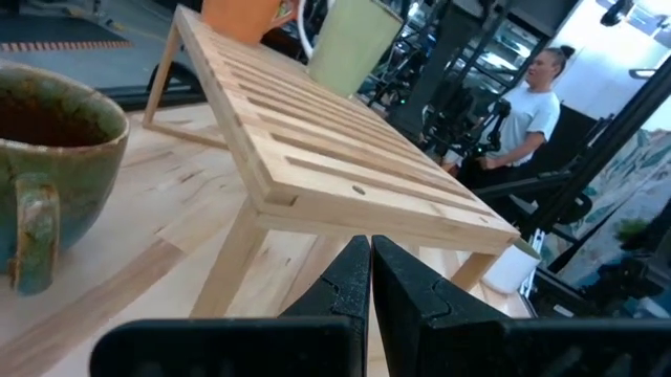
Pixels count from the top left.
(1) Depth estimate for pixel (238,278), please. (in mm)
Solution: 173 mm
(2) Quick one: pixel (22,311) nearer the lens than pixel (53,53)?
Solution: yes
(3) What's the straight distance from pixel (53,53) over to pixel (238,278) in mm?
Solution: 3010 mm
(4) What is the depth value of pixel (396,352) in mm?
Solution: 78 mm
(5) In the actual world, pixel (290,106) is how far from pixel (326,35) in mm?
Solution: 213 mm
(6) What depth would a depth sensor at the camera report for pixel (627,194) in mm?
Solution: 2777 mm
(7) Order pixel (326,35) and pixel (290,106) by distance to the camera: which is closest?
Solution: pixel (290,106)
